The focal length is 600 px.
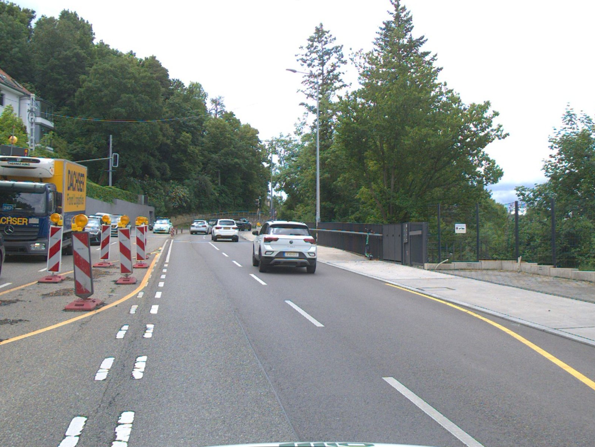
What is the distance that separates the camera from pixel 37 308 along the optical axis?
1016 centimetres

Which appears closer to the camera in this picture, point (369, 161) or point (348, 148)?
point (348, 148)

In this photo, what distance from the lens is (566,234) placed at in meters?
20.4

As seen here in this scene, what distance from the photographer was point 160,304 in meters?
10.9

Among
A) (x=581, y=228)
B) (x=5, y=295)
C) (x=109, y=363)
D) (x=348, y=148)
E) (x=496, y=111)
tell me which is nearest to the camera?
(x=109, y=363)

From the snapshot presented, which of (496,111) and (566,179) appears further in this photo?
(496,111)

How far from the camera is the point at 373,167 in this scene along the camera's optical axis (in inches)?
1191

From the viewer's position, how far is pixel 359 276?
1820 centimetres

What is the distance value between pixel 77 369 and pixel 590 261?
624 inches

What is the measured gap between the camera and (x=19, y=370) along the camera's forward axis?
608cm

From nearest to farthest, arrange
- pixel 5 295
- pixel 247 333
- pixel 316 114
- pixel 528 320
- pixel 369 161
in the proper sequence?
pixel 247 333
pixel 528 320
pixel 5 295
pixel 369 161
pixel 316 114

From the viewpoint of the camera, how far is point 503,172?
24760 millimetres

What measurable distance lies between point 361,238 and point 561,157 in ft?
31.9

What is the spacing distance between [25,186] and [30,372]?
1491 centimetres

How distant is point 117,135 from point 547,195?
6720cm

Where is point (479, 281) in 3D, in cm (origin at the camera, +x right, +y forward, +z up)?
(497, 1642, -149)

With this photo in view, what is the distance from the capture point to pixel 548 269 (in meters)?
18.4

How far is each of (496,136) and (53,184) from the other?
1666 cm

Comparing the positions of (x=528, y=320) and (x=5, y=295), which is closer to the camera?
(x=528, y=320)

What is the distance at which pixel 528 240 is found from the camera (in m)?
20.3

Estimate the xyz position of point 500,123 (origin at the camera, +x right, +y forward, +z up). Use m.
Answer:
(7.94, 23.49, 3.71)

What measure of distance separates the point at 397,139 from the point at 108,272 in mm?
13523

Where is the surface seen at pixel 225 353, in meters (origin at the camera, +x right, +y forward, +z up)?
(-0.84, 7.03, -1.45)
